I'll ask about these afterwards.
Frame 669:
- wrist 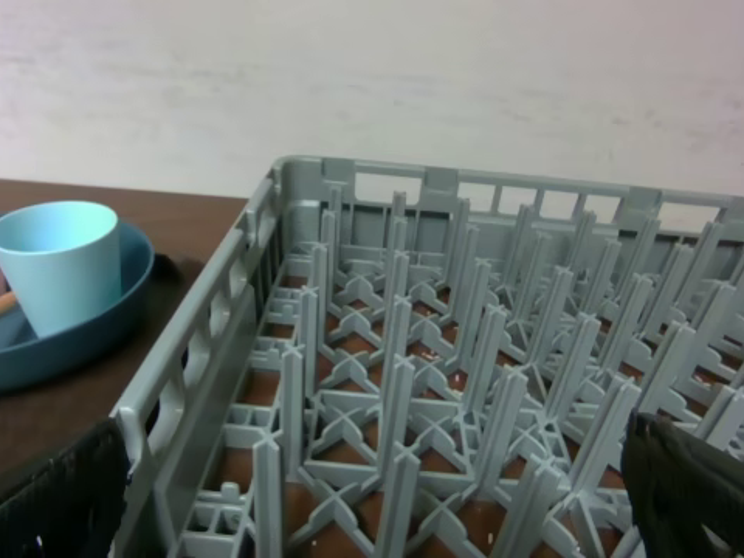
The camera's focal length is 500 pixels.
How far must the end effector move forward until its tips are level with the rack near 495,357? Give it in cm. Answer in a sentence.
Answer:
To be level with the rack near 495,357, the gripper must still advance 17.8 cm.
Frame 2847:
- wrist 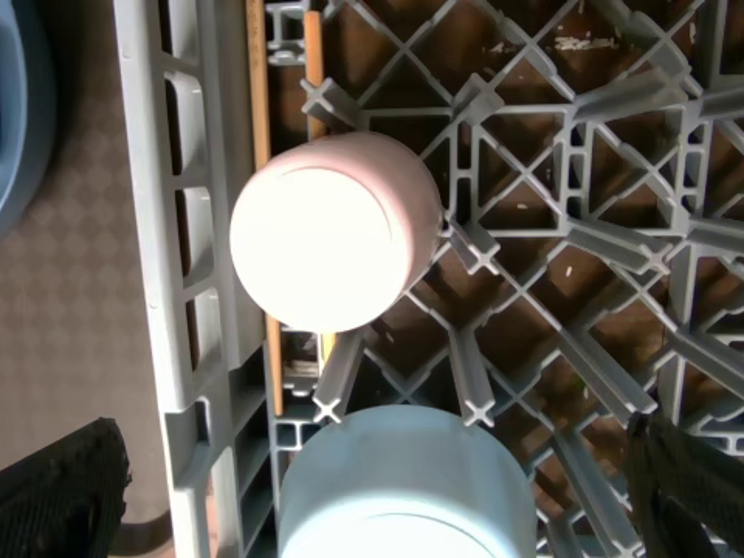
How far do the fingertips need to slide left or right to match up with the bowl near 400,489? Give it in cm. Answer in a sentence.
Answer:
Relative to the jaws, the side-to-side position of the bowl near 400,489 is 1.3 cm right.
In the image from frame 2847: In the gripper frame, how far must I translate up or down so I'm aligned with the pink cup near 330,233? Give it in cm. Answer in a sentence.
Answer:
To bring the jaws onto the pink cup near 330,233 vertically in the wrist view, the gripper should travel 2.2 cm up.
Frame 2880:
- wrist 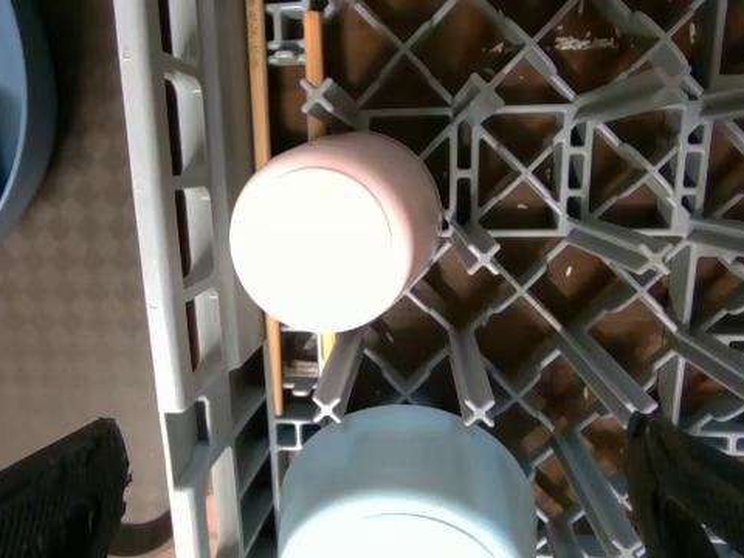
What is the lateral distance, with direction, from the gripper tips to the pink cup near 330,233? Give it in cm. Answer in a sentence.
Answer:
To line the gripper up with the pink cup near 330,233, it needs to move 1.0 cm left.
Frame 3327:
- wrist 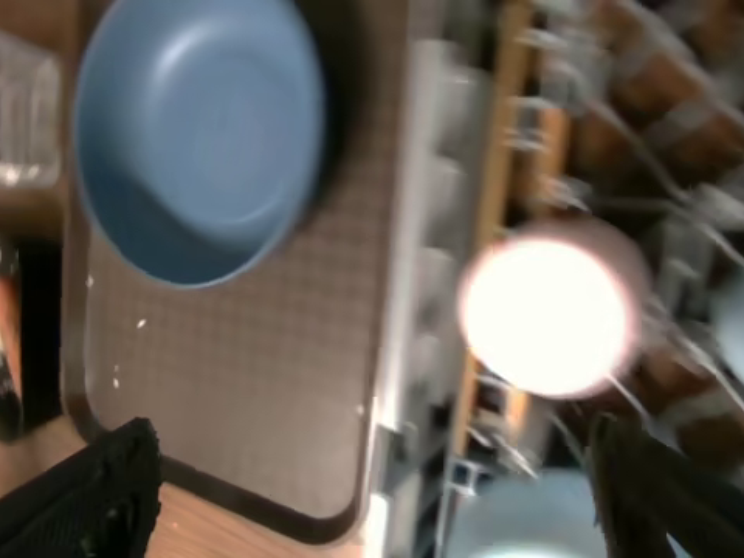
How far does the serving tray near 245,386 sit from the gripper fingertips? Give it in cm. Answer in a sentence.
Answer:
The gap between the jaw tips and the serving tray near 245,386 is about 29.2 cm.
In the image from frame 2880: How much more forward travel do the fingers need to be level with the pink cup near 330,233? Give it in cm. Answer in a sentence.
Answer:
Moving straight along its axis, the tool tip reaches the level of the pink cup near 330,233 after 6.7 cm.
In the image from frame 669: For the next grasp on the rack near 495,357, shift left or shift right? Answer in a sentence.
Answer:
For alignment with the rack near 495,357, the direction of travel is right.
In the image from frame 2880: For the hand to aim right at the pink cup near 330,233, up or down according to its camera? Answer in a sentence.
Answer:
The gripper, to aim squarely at the pink cup near 330,233, must move in the image up.
